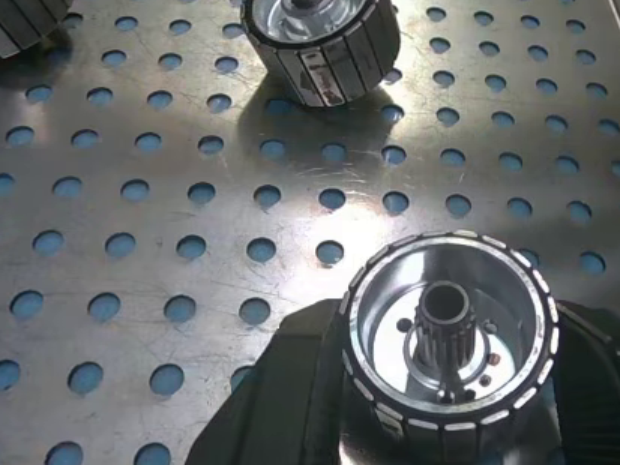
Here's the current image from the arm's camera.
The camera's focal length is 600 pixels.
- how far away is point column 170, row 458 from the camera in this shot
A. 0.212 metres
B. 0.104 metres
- B
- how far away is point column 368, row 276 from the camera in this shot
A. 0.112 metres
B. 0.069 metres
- A
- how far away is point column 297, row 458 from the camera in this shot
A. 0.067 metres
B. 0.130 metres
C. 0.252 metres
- A
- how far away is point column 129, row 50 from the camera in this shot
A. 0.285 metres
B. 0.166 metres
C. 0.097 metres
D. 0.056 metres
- B
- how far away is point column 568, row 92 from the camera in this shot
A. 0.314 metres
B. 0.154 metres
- B
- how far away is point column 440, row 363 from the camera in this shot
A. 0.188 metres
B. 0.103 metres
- B
